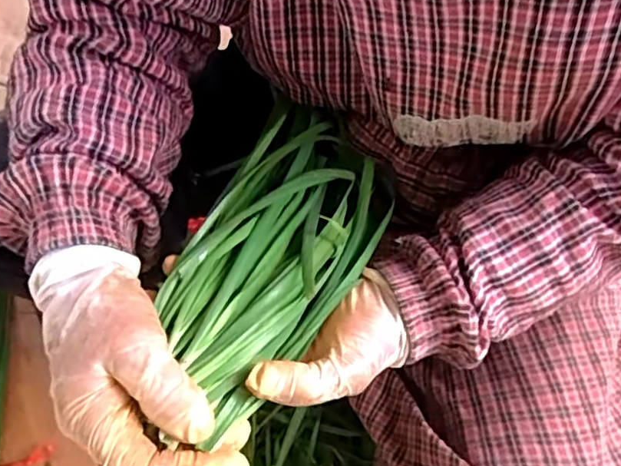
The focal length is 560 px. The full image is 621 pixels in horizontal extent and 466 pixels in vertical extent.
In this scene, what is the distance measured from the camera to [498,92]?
1.020 feet

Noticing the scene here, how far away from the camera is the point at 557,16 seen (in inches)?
10.33

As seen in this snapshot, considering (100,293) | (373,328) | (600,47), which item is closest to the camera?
(600,47)

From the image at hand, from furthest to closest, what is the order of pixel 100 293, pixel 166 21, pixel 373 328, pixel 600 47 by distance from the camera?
pixel 166 21
pixel 373 328
pixel 100 293
pixel 600 47

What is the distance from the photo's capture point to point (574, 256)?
349 mm

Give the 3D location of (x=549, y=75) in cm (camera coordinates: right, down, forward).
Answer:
(12.2, -8.0, 28.6)

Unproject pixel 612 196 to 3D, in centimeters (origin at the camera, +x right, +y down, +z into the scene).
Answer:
(18.3, -2.2, 33.7)

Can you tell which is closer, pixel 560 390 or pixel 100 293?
pixel 100 293

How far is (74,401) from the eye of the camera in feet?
0.89

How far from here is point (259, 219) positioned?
1.189 ft

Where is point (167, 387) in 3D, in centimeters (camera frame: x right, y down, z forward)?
(-6.9, 7.4, 27.2)

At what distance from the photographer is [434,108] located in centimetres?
34.7

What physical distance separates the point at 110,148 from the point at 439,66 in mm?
196

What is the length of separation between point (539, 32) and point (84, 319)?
0.27 meters

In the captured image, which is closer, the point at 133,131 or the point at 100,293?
the point at 100,293

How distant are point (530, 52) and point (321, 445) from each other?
485 mm

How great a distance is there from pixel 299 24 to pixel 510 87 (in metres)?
0.15

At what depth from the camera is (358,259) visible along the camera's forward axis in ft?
1.26

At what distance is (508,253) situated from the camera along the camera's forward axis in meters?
0.35

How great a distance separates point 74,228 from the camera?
309 millimetres

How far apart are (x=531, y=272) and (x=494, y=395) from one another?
4.09 inches

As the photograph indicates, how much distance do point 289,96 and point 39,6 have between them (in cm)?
18.0

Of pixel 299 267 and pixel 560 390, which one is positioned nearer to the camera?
pixel 299 267
